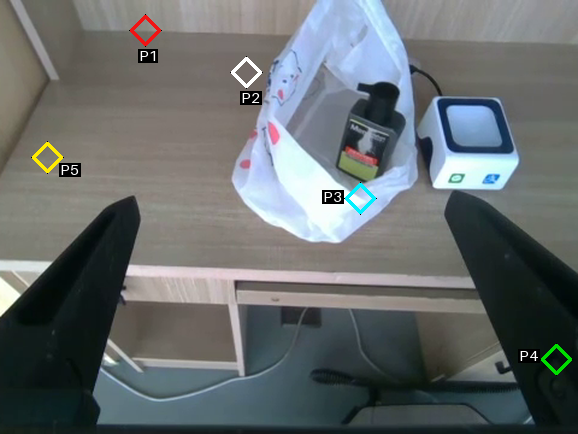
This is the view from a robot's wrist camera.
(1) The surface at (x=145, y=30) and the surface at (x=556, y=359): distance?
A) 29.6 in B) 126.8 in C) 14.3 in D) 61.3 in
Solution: A)
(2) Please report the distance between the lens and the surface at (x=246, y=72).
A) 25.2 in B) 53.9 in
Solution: A)
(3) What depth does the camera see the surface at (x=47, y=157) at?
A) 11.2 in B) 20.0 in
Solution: B)
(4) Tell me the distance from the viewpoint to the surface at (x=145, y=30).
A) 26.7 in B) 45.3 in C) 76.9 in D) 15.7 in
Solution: A)
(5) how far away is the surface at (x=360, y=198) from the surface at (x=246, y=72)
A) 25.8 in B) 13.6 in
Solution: B)
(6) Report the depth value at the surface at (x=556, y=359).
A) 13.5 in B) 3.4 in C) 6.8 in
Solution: B)
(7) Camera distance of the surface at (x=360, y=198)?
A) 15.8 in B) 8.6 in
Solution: A)
